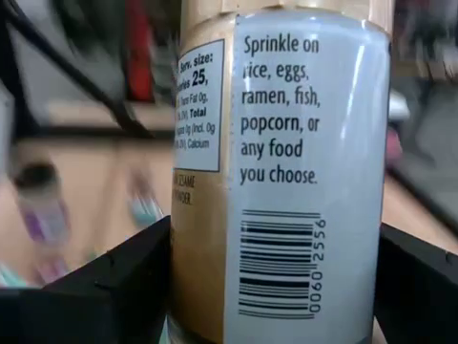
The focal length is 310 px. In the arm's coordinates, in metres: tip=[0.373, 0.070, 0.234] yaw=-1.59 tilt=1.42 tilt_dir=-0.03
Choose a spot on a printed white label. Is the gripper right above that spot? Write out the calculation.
Printed white label: pixel (281, 143)
Spot straight below the gripper: below the image
Error right in the image ≈ -0.003 m
Error up in the image ≈ -0.023 m (measured parallel to the ground, though from here the point appears above the landing spot)
Image right, in the arm's axes = (cos(yaw), sin(yaw)) = (cos(-1.59), sin(-1.59)) = (-0.019, -1.000)
Image up, in the arm's axes = (-sin(yaw), cos(yaw)) = (1.000, -0.019)
Move = error right * image right + error up * image up = -0.003 * (-0.019, -1.000) + (-0.023) * (1.000, -0.019) = (-0.023, 0.003) m
New position = tip + move = (0.373, 0.070) + (-0.023, 0.003) = (0.350, 0.073) m
Length of the move = sqrt((-0.023)^2 + 0.003^2) = 0.023 m
Lined up (within 0.02 m)? 0.023 >= 0.02, so no
